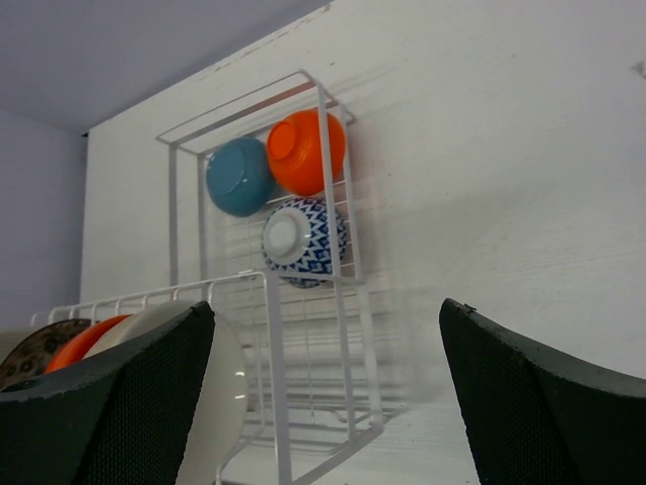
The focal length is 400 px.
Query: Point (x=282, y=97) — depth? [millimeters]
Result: Roughly 493mm
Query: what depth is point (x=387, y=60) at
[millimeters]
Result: Roughly 533mm
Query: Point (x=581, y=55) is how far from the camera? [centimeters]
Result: Roughly 41.3cm
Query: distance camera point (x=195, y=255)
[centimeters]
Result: Roughly 67.8cm
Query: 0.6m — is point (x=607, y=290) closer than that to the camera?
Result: Yep
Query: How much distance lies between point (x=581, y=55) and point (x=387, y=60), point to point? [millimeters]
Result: Roughly 229mm
